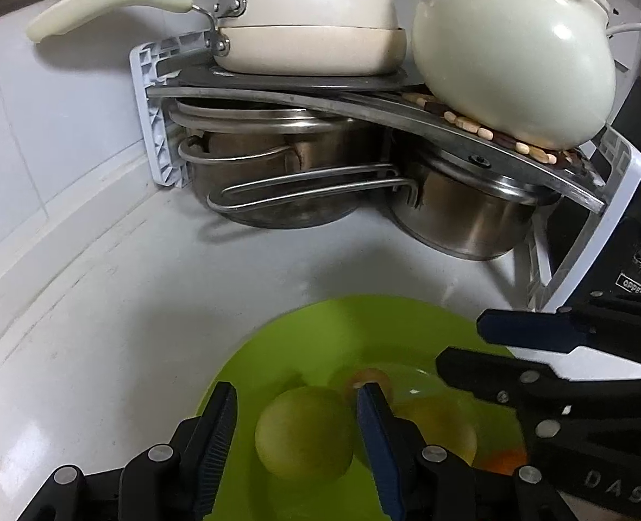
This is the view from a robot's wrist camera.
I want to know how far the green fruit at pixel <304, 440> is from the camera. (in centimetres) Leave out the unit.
12.3
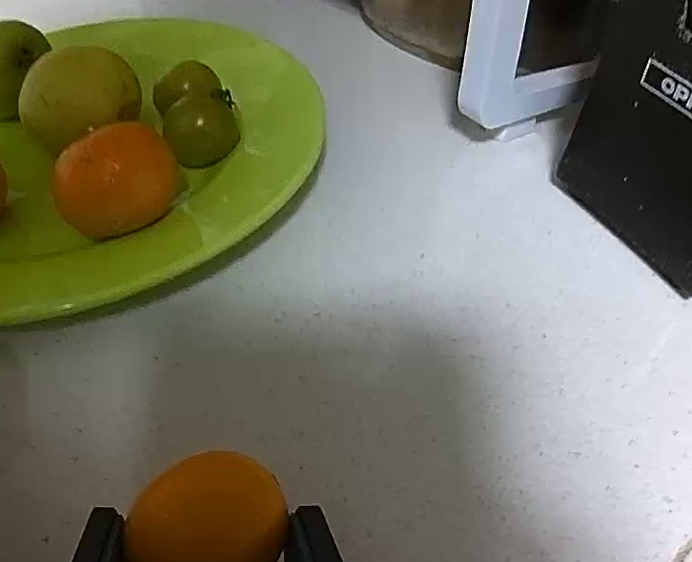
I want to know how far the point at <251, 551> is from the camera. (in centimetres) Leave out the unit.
10.2
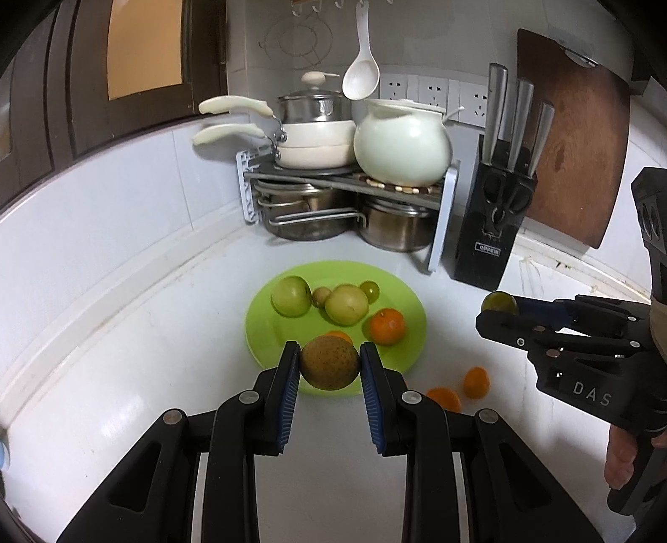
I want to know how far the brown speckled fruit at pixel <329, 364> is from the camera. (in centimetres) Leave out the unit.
10.4
